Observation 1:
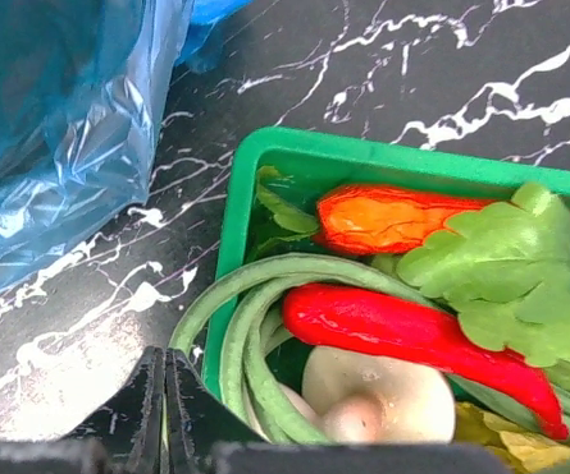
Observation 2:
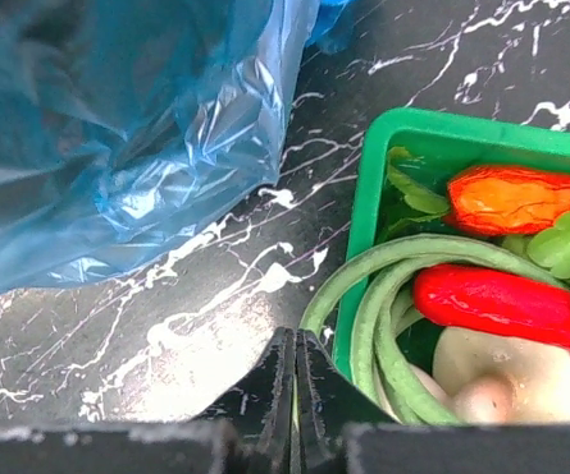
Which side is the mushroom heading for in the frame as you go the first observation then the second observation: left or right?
right

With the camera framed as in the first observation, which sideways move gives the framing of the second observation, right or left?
left

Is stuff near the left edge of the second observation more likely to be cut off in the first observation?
yes

